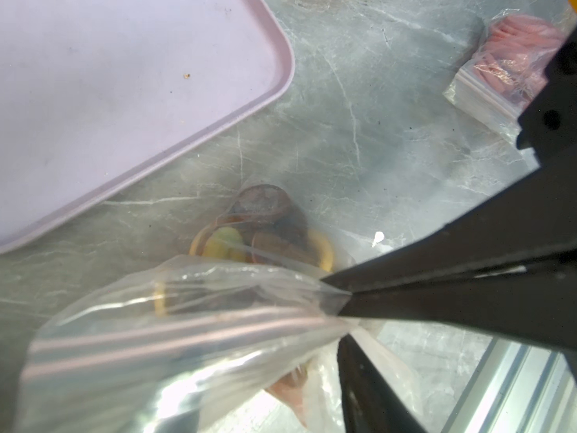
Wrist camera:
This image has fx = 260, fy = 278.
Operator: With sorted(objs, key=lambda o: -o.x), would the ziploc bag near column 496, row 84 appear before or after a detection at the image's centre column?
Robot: Before
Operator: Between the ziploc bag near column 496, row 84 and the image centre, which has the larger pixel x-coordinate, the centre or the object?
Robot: The object
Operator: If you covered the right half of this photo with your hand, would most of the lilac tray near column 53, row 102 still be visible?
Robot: Yes
